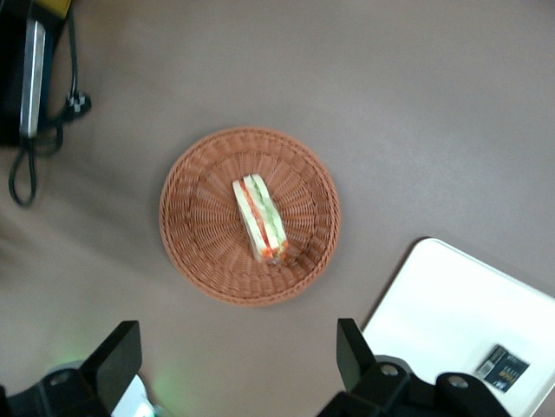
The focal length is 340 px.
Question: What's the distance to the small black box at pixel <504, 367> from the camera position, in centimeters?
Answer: around 61.0 centimeters

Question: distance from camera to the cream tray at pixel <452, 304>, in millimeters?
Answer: around 617 millimeters

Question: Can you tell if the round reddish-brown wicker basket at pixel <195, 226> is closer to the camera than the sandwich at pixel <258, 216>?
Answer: no

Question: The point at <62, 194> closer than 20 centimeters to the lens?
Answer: no

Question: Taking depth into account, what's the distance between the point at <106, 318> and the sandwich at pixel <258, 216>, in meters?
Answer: around 0.381 meters

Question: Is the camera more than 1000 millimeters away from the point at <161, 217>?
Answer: no

